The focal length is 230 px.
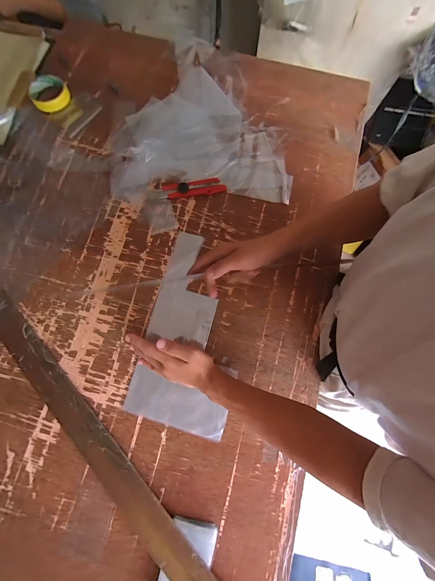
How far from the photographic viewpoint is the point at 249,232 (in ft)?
1.578

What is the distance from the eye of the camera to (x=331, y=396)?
42.3cm

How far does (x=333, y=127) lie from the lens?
531 millimetres

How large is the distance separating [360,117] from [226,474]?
80.7 cm

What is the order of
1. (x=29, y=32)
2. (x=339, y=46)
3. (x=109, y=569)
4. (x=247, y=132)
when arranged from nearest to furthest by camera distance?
(x=109, y=569), (x=247, y=132), (x=29, y=32), (x=339, y=46)

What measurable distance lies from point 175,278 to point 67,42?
2.229ft

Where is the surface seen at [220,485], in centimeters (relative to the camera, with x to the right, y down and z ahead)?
(0.6, 33.3, 39.0)

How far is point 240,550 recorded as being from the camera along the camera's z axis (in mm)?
376

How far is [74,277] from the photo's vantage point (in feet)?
1.532

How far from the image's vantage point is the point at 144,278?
462mm

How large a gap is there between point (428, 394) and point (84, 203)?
0.623 m

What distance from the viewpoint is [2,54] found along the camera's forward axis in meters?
0.643

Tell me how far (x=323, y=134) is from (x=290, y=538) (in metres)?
0.797

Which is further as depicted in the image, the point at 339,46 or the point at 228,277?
the point at 339,46

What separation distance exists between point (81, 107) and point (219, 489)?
0.866 metres

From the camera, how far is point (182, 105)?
1.710ft

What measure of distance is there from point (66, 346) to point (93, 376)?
81mm

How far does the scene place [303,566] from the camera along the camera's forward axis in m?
1.266

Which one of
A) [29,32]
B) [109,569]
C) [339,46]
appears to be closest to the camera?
[109,569]

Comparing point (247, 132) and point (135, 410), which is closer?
point (135, 410)

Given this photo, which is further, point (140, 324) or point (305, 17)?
point (305, 17)

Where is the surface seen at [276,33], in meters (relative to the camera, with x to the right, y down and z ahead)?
(0.180, -0.781, 0.692)

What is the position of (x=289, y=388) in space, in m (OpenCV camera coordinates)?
(0.133, 0.181, 0.419)
